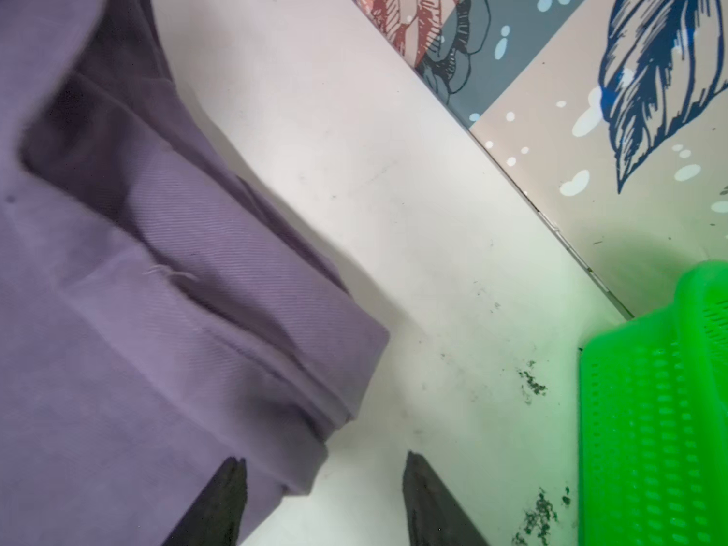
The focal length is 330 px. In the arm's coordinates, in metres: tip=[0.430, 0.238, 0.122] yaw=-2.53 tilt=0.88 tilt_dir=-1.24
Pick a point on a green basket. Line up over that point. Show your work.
Green basket: at (687, 377)
Going straight down, the gripper lands at: (268, 446)
Error right in the image: about 0.233 m
Error up in the image: about 0.037 m
Image right, in the arm's axes = (cos(yaw), sin(yaw)) = (cos(-2.53), sin(-2.53)) = (-0.819, -0.574)
Image up, in the arm's axes = (-sin(yaw), cos(yaw)) = (0.574, -0.819)
Move = error right * image right + error up * image up = 0.233 * (-0.819, -0.574) + 0.037 * (0.574, -0.819) = (-0.170, -0.164) m
Goal = tip + move = (0.430, 0.238) + (-0.170, -0.164) = (0.260, 0.074) m
Length of the move = sqrt((-0.170)^2 + (-0.164)^2) = 0.236 m
Already lined up (within 0.02 m)? 0.236 >= 0.02, so no
